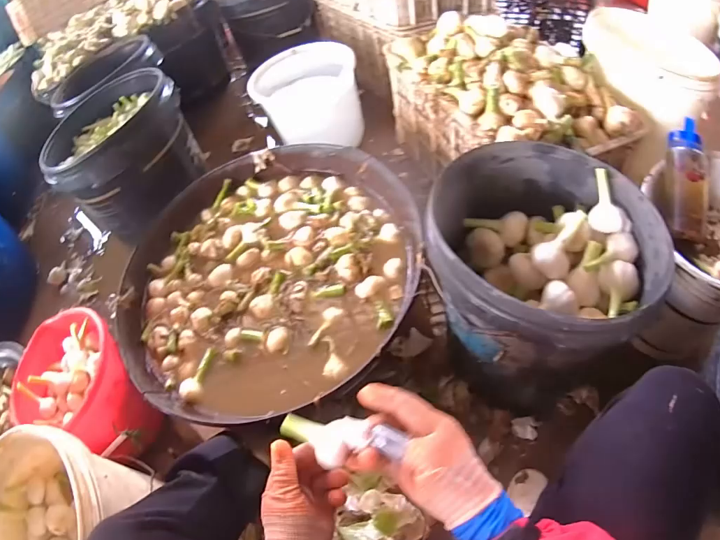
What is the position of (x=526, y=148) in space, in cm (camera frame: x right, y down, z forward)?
(24.3, -18.5, 59.2)

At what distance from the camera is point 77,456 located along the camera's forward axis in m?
0.408

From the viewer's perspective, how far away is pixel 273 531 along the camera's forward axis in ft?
1.169

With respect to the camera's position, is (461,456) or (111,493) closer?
(461,456)

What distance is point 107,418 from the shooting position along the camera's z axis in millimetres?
625

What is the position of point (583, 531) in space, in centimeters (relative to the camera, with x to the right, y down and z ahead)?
(18.8, 20.5, 27.1)

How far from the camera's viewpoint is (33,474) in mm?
477

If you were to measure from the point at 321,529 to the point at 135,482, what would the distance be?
13.55 inches

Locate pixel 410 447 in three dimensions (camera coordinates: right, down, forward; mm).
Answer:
(45, 152, 349)

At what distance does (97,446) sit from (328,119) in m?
0.908

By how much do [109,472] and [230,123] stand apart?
4.123 ft

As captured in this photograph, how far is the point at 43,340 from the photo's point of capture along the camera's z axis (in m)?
0.724

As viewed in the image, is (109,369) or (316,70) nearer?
(109,369)

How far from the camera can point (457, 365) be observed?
771 mm

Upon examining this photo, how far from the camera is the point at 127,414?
673mm

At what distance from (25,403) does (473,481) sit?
805 millimetres

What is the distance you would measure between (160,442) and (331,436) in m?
0.579

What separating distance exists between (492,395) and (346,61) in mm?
856

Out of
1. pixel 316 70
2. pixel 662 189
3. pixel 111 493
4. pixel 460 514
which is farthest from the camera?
pixel 316 70

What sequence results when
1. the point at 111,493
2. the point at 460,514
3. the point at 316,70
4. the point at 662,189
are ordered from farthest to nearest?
the point at 316,70 → the point at 662,189 → the point at 111,493 → the point at 460,514

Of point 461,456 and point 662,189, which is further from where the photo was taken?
point 662,189

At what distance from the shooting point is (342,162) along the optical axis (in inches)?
35.66

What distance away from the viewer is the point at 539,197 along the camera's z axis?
65.4 centimetres
